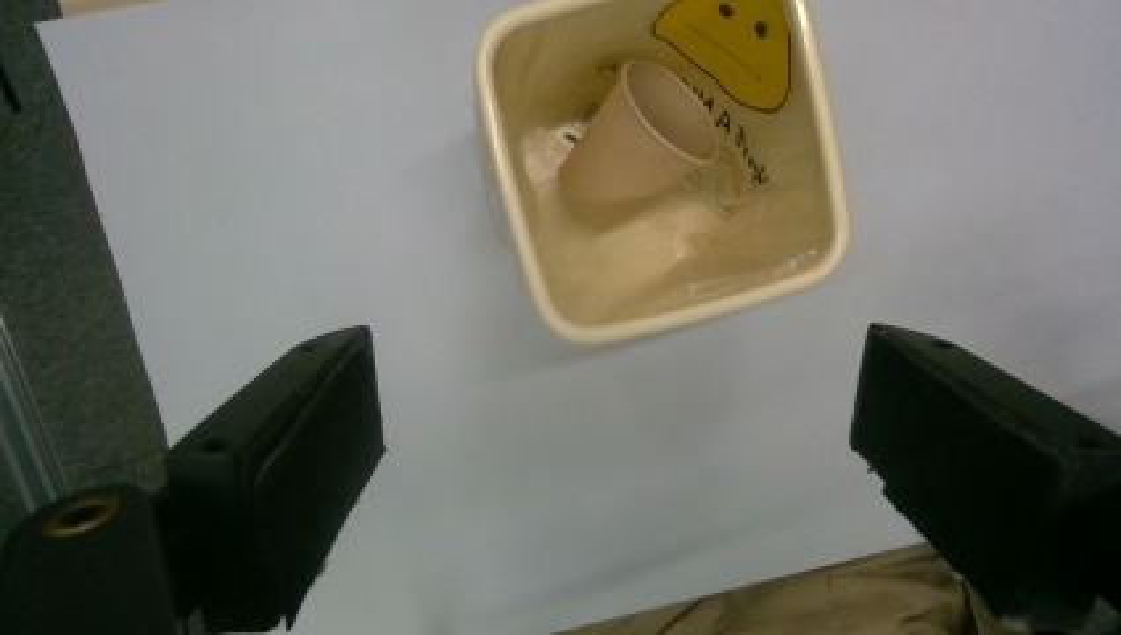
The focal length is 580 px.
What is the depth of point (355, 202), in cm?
39.0
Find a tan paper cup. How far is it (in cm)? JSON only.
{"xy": [649, 141], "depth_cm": 30.4}
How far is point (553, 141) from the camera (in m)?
0.389
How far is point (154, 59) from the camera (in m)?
0.367
